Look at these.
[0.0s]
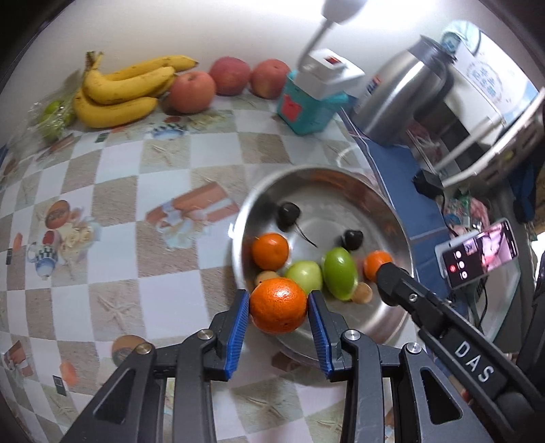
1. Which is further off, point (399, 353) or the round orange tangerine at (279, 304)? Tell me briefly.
Looks like the round orange tangerine at (279, 304).
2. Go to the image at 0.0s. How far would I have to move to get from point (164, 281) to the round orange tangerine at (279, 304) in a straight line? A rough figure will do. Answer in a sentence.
I'd say 0.13 m.
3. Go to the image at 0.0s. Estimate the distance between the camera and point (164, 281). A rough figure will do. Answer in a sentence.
It's roughly 0.18 m from the lens.
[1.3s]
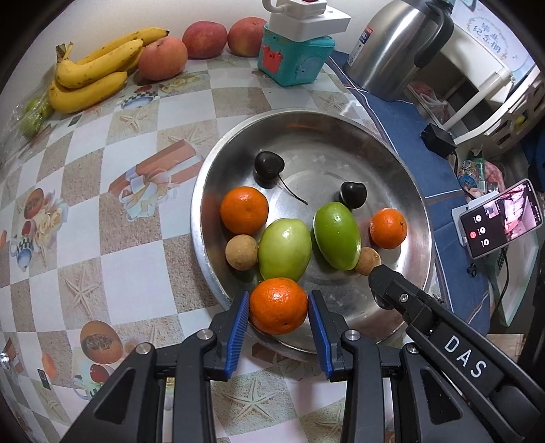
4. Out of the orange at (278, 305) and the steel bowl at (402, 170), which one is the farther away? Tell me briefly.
Farther: the steel bowl
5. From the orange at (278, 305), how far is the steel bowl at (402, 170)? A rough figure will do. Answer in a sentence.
I'd say 0.20 m.
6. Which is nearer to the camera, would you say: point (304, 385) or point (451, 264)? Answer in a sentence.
Point (304, 385) is closest.
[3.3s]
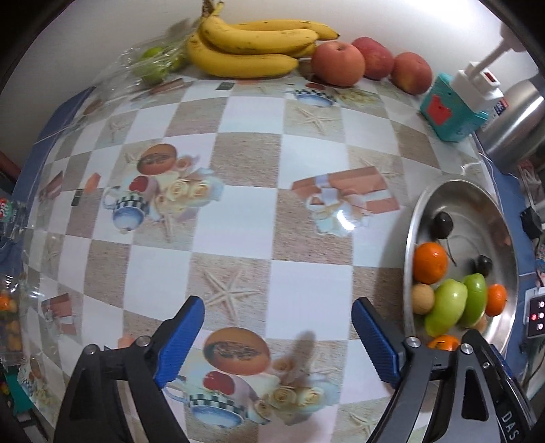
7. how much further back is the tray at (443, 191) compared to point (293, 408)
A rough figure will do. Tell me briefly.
0.03 m more distance.
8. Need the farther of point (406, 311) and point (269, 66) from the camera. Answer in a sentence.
That would be point (269, 66).
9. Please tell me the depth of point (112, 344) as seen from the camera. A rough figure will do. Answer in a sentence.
That's 0.13 m.
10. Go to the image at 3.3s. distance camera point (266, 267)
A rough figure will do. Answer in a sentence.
It's roughly 0.16 m from the lens.
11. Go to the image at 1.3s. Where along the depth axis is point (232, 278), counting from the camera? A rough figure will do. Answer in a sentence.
Point (232, 278) sits about 0.14 m away.
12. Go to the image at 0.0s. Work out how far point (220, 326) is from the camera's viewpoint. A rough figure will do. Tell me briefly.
About 0.08 m from the camera.
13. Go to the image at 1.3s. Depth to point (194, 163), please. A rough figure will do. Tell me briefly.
Maybe 0.17 m.
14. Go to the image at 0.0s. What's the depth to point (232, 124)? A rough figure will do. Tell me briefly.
Depth: 0.27 m.
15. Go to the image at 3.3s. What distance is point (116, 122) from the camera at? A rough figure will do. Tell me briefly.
0.20 m or so.
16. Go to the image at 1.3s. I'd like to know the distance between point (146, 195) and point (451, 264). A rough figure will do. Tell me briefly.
Around 0.37 m, point to point.
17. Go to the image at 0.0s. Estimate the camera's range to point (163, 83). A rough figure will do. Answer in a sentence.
The depth is 0.21 m.
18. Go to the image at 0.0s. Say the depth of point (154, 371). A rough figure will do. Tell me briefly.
Estimated at 0.06 m.
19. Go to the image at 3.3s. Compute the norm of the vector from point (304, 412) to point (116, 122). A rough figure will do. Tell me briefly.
Close to 0.40 m.
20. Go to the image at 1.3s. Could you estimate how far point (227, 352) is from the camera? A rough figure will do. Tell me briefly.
Maybe 0.07 m.
